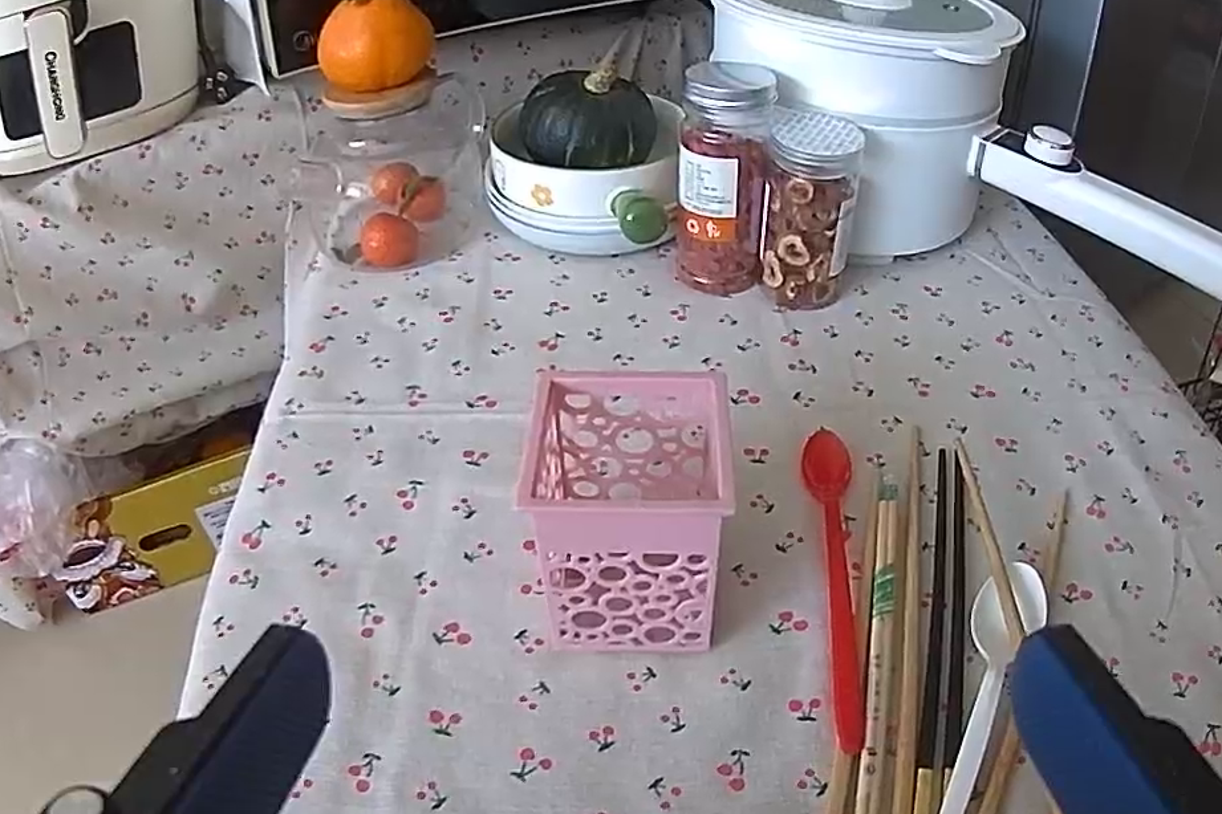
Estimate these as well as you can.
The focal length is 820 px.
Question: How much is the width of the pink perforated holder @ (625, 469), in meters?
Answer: 0.072

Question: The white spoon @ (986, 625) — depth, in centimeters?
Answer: 34.9

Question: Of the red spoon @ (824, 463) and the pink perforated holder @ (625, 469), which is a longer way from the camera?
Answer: red spoon

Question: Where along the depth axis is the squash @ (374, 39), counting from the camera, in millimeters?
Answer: 470

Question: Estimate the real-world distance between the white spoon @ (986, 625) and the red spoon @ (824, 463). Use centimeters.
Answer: 12.4

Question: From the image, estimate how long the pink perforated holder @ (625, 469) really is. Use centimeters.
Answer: 11.7

